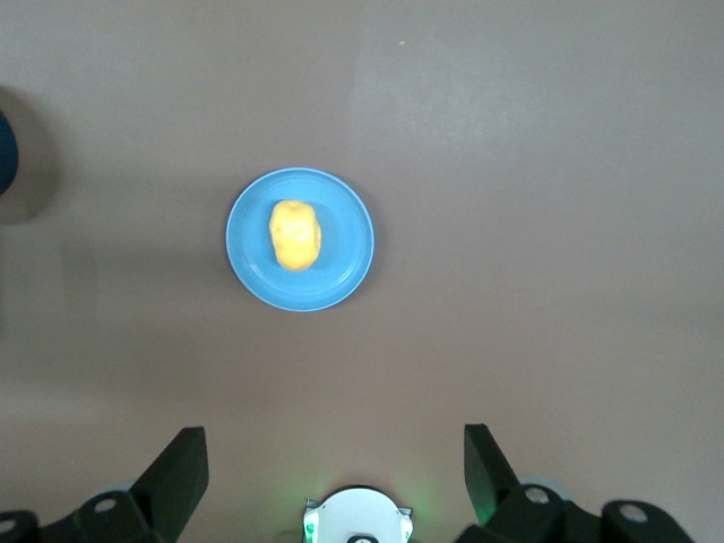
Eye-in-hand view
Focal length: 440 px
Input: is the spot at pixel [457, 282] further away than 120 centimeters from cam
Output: No
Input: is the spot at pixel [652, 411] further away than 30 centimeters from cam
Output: Yes
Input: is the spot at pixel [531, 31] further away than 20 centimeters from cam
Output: Yes
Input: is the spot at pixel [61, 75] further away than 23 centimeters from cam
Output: Yes
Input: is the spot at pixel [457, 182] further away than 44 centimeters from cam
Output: Yes
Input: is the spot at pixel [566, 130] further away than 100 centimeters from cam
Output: No
